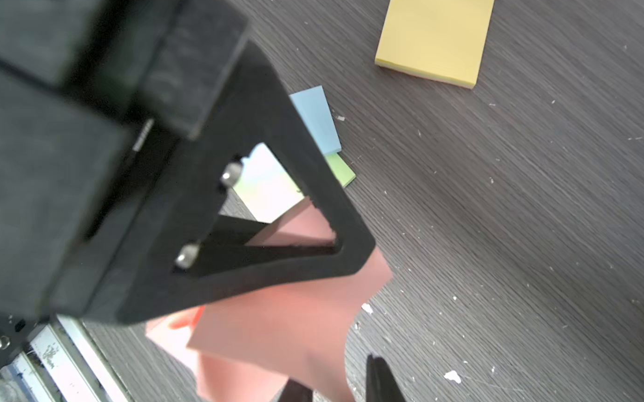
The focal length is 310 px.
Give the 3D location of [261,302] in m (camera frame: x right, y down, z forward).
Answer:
(-0.019, 0.031, 0.104)

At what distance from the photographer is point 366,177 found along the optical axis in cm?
23.4

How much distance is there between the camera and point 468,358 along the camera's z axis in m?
0.209

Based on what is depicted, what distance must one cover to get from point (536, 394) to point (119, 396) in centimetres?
30.4

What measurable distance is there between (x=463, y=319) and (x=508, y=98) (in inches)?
6.01

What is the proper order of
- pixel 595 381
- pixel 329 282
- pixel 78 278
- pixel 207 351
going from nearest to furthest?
pixel 78 278, pixel 207 351, pixel 329 282, pixel 595 381

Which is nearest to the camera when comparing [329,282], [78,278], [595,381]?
[78,278]

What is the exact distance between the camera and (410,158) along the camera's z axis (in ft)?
0.751

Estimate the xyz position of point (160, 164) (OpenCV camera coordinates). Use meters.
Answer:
(-0.032, -0.007, 0.065)

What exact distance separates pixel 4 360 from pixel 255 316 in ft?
0.969

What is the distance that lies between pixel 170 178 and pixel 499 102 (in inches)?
9.13

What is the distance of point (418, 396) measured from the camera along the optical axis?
0.701 ft

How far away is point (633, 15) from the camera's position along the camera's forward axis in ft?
0.677

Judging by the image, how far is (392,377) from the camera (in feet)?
0.269

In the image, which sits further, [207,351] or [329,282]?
[329,282]

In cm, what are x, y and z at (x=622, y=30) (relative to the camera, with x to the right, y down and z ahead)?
(21.8, -11.5, 20.7)

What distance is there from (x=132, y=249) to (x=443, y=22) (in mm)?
242

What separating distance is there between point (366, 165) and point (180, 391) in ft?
0.697

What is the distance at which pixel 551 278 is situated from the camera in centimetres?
20.3

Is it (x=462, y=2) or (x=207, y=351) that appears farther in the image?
(x=462, y=2)

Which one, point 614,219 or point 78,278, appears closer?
point 78,278

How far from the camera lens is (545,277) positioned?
204 millimetres

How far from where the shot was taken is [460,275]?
0.704 feet
